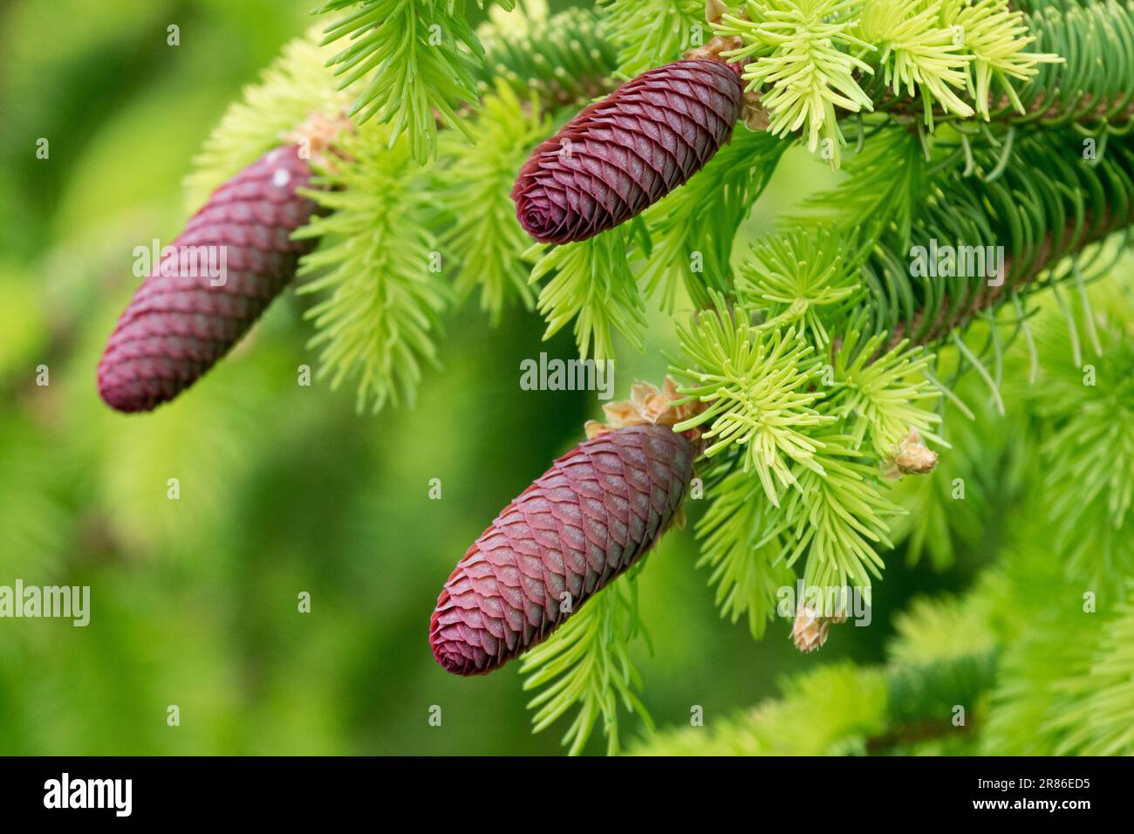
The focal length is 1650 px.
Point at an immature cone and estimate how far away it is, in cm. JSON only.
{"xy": [566, 535], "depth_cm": 23.7}
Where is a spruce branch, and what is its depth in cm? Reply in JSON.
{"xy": [374, 270], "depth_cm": 29.3}
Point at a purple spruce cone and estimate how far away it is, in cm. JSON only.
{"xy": [210, 283], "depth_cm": 28.5}
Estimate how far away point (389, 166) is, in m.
0.294
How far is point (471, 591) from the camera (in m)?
0.231
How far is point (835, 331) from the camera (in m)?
0.256
